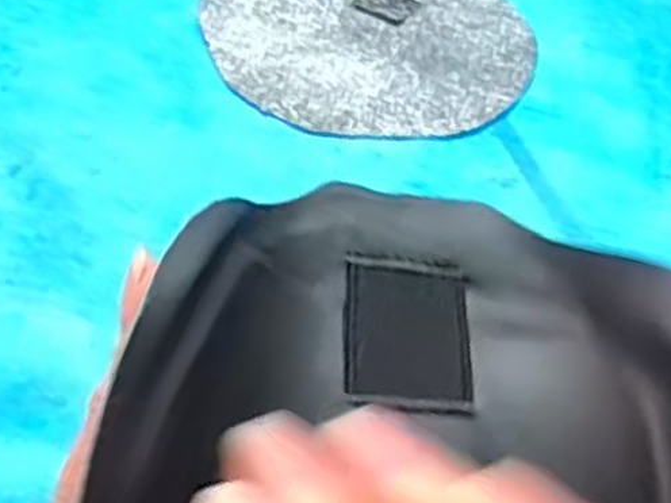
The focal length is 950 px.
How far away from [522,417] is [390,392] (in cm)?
2.6

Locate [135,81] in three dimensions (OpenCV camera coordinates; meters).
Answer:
(-0.083, -0.071, 0.395)

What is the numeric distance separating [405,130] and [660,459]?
241 mm

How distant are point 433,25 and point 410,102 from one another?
53mm

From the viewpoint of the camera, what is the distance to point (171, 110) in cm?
38.7

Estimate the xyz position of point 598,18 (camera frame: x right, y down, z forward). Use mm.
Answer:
(126, -111, 451)

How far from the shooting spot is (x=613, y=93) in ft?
1.367

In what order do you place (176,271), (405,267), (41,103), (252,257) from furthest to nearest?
(41,103), (405,267), (252,257), (176,271)

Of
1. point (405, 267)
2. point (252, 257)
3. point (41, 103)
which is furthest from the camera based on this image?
point (41, 103)

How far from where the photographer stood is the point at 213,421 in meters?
0.154

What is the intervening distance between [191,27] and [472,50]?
0.125 metres

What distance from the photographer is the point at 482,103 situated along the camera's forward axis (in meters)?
0.401

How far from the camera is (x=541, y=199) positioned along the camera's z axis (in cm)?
36.9

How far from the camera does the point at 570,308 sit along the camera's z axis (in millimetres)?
196

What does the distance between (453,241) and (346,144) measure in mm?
177

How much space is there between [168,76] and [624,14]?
0.221 meters

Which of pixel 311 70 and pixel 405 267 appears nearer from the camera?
pixel 405 267

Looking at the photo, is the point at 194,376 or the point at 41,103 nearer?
the point at 194,376

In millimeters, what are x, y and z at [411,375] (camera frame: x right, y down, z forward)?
(15, 25, 190)

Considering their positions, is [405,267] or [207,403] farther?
[405,267]

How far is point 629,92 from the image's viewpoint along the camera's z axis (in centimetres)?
41.9

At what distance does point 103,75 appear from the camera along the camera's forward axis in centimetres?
39.7

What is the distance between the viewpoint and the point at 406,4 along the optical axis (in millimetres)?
434
